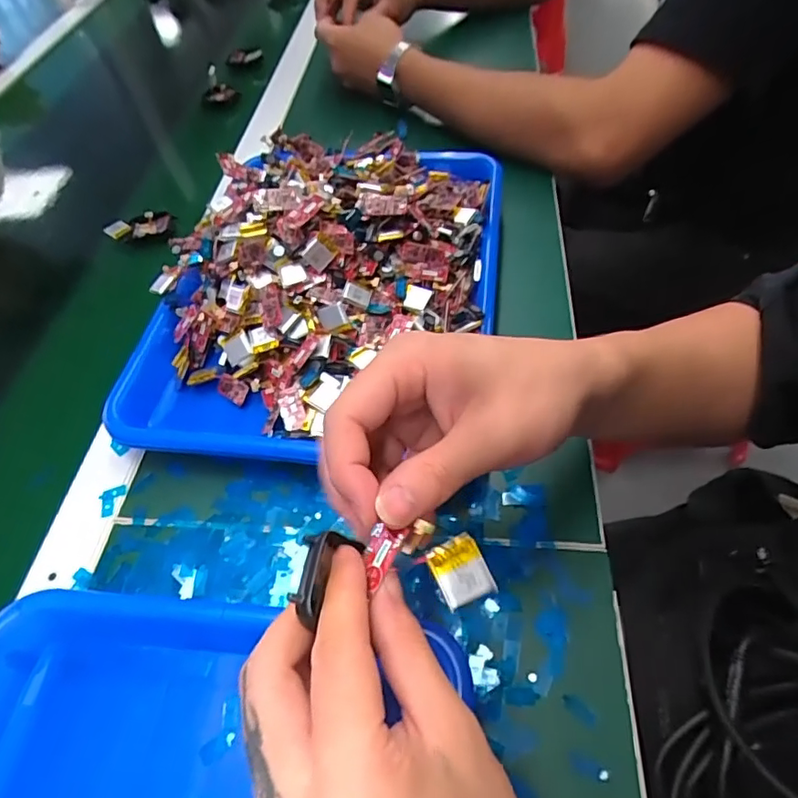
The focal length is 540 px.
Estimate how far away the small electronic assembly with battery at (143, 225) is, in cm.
52.3
